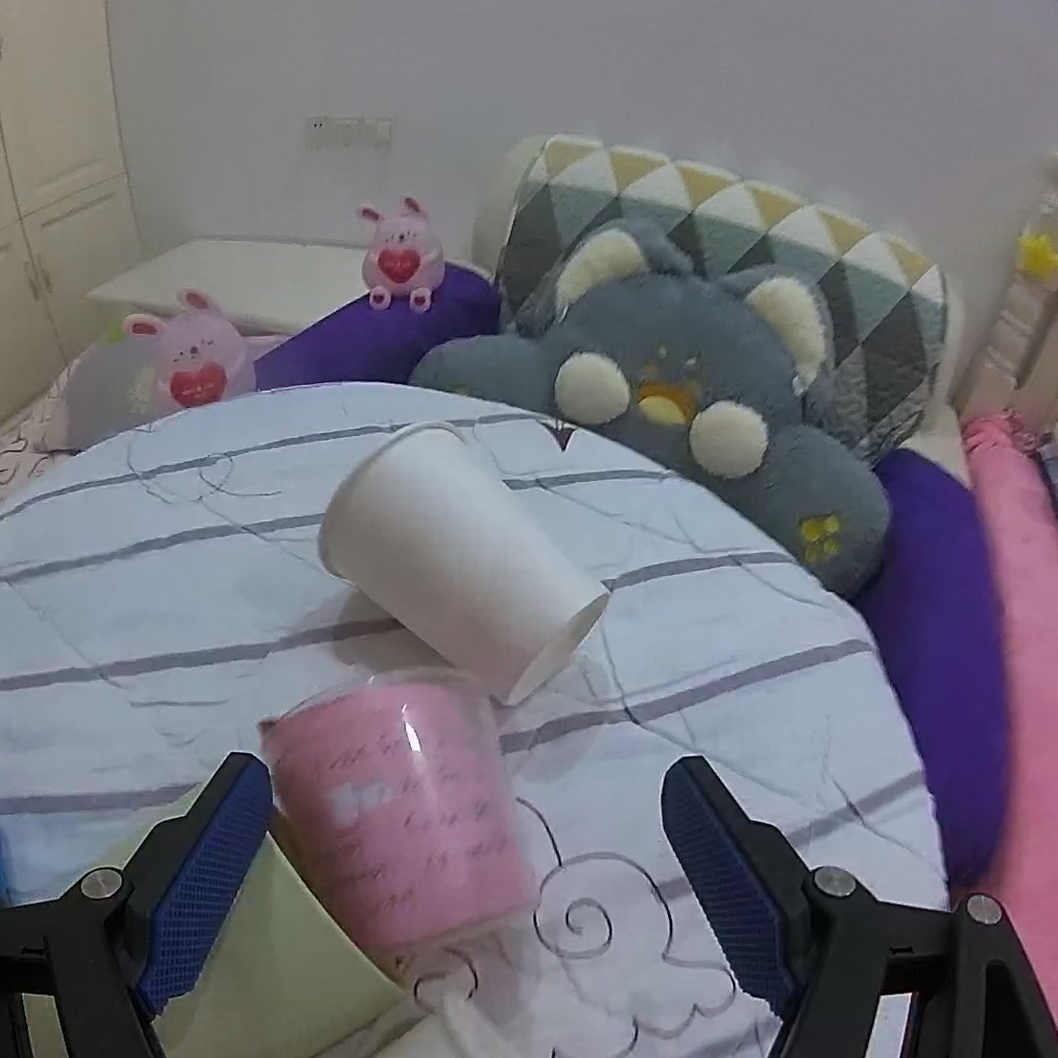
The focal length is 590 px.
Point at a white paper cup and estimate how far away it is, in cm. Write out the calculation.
Position in the image: (423, 525)
Edge pixels: (401, 621), (521, 508)
Size in the image = sqrt((521 - 401)^2 + (621 - 508)^2) = 165 px
True size: about 5.5 cm
Distance = focal length * true size / size in the image = 590 * 5.5 / 165 = 19.7 cm
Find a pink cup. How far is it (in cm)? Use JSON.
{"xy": [386, 772], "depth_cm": 13.5}
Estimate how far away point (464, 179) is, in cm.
92.5
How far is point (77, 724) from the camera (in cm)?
19.9
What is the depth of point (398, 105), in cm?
84.4
